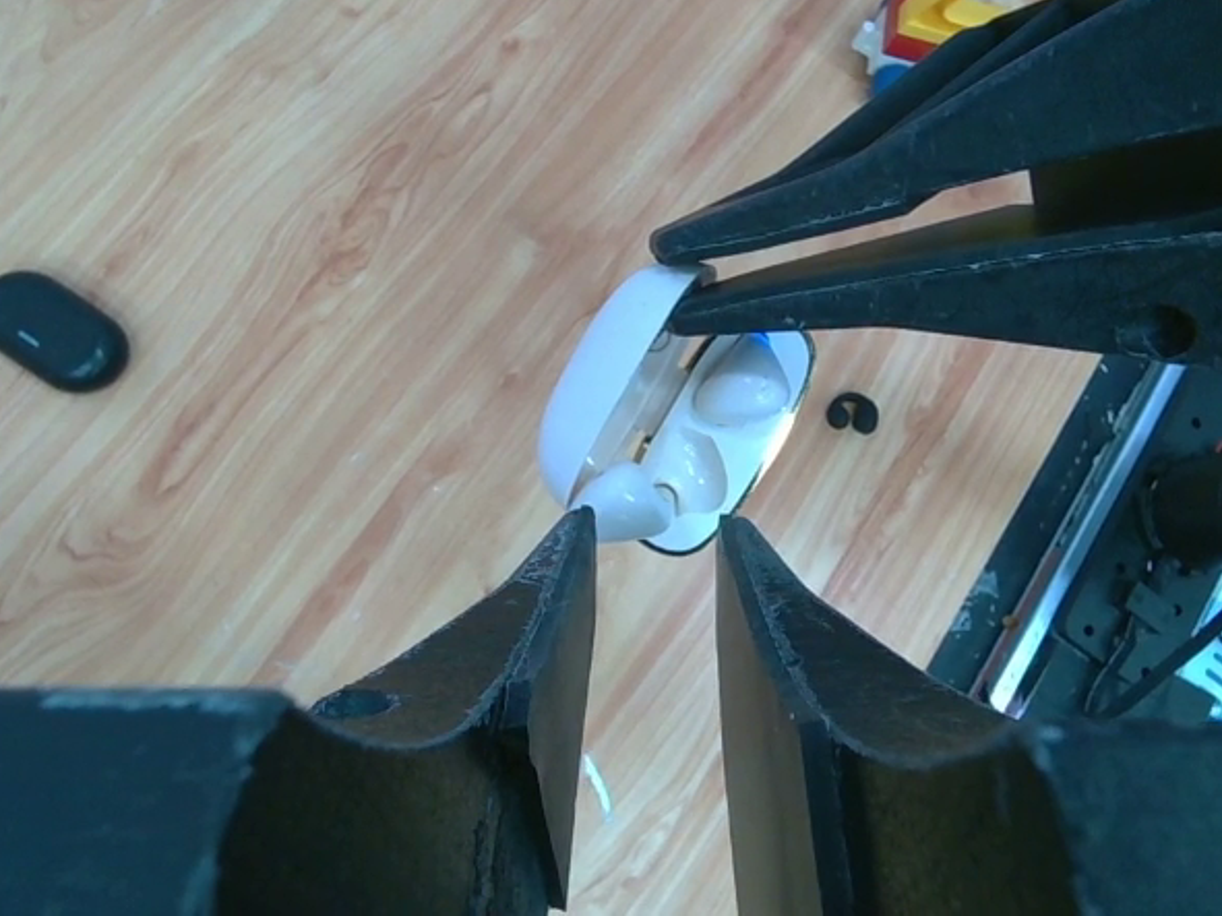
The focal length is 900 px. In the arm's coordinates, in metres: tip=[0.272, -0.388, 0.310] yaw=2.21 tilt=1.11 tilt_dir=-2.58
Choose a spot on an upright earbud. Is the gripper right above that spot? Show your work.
Upright earbud: pixel (629, 489)
Where the gripper would land: (646, 538)
Offset right in the image ~ -0.003 m
Offset up in the image ~ 0.009 m
Image right, in the arm's axes = (cos(yaw), sin(yaw)) = (cos(2.21), sin(2.21)) = (-0.597, 0.803)
Image up, in the arm's axes = (-sin(yaw), cos(yaw)) = (-0.803, -0.597)
Move = offset right * image right + offset up * image up = -0.003 * (-0.597, 0.803) + 0.009 * (-0.803, -0.597) = (-0.005, -0.008) m
Target = tip + move = (0.272, -0.388) + (-0.005, -0.008) = (0.267, -0.396) m
Length of the move = sqrt((-0.005)**2 + (-0.008)**2) = 0.009 m
Lined up (within 0.02 m)? 0.009 < 0.02, so yes
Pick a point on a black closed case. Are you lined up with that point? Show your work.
Black closed case: pixel (50, 329)
Where the gripper would land: (646, 538)
Offset right in the image ~ -0.227 m
Offset up in the image ~ 0.107 m
Image right, in the arm's axes = (cos(yaw), sin(yaw)) = (cos(2.21), sin(2.21)) = (-0.597, 0.803)
Image up, in the arm's axes = (-sin(yaw), cos(yaw)) = (-0.803, -0.597)
Move = offset right * image right + offset up * image up = -0.227 * (-0.597, 0.803) + 0.107 * (-0.803, -0.597) = (0.050, -0.246) m
Target = tip + move = (0.272, -0.388) + (0.050, -0.246) = (0.322, -0.634) m
Length of the move = sqrt(0.050**2 + (-0.246)**2) = 0.251 m
Lined up (within 0.02 m)? 0.251 >= 0.02, so no
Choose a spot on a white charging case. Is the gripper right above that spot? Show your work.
White charging case: pixel (598, 367)
Where the gripper would land: (646, 538)
Offset right in the image ~ -0.009 m
Offset up in the image ~ 0.029 m
Image right, in the arm's axes = (cos(yaw), sin(yaw)) = (cos(2.21), sin(2.21)) = (-0.597, 0.803)
Image up, in the arm's axes = (-sin(yaw), cos(yaw)) = (-0.803, -0.597)
Move = offset right * image right + offset up * image up = -0.009 * (-0.597, 0.803) + 0.029 * (-0.803, -0.597) = (-0.018, -0.025) m
Target = tip + move = (0.272, -0.388) + (-0.018, -0.025) = (0.254, -0.413) m
Length of the move = sqrt((-0.018)**2 + (-0.025)**2) = 0.031 m
Lined up (within 0.02 m)? 0.031 >= 0.02, so no
